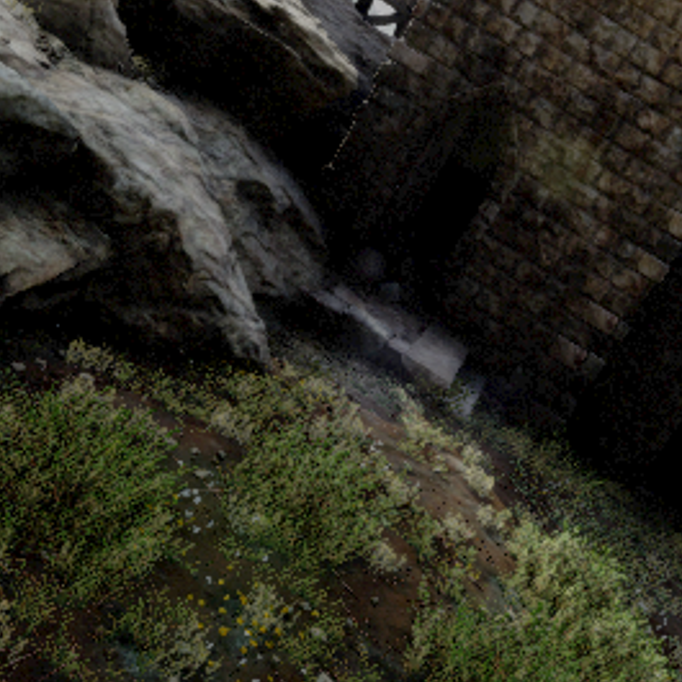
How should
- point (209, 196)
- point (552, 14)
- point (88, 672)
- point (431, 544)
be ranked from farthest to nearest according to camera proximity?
point (552, 14) → point (209, 196) → point (431, 544) → point (88, 672)

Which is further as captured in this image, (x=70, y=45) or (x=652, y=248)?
(x=652, y=248)

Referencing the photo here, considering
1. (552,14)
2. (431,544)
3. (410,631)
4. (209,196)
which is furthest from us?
(552,14)

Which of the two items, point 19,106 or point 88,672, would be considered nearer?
point 88,672

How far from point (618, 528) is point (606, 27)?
8169 millimetres

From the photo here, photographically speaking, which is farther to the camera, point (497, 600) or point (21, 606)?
point (497, 600)

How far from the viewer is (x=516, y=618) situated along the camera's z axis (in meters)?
7.98

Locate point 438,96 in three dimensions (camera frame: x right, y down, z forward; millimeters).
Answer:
(1754, -4275, 13839)

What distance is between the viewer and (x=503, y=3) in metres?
13.1

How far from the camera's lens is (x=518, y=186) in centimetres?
1380

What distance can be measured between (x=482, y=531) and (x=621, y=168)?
276 inches

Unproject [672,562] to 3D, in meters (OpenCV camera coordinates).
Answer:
(5.34, 3.49, 12.77)

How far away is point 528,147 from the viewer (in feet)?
44.6

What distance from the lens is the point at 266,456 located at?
7.99 m

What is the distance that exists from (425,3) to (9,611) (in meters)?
11.5

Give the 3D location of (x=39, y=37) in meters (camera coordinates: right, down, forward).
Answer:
(-3.64, -3.86, 10.78)

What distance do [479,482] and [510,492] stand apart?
0.71m

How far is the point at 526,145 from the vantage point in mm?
13593

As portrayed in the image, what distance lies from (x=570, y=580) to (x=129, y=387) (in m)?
5.13

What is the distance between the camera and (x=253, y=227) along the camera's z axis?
39.5 feet

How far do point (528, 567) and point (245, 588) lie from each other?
4204 millimetres

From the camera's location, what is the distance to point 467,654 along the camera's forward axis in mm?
6465

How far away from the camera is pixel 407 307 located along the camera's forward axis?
14772 millimetres
